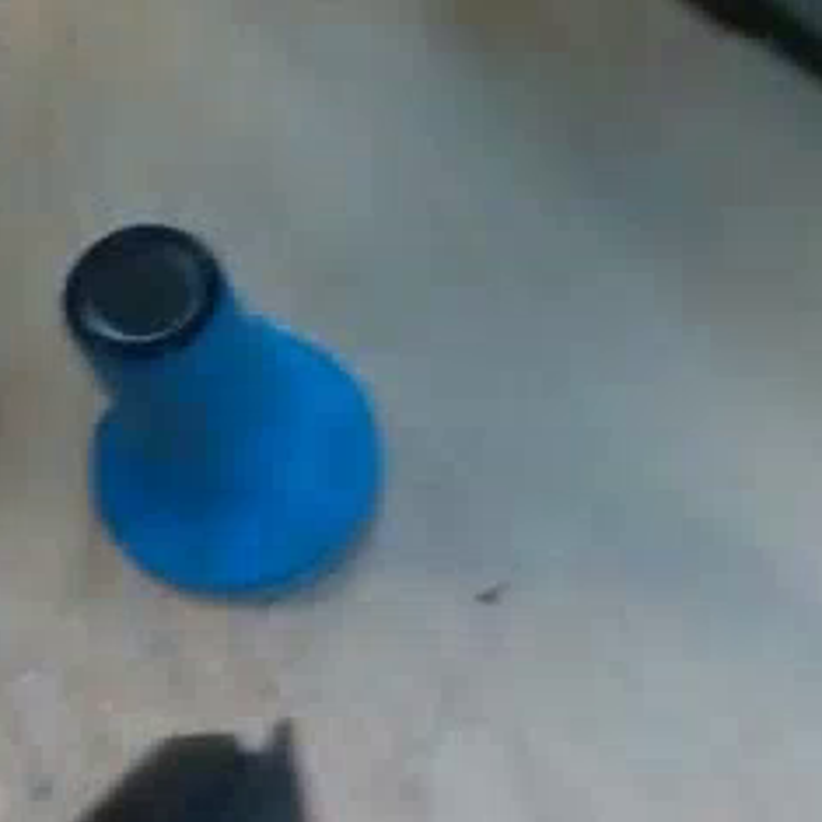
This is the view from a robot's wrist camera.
In this picture, how far from the camera is the blue tamper (metres)? Answer: 0.350 m
Test: the blue tamper width greater than 0.07 m? Answer: no
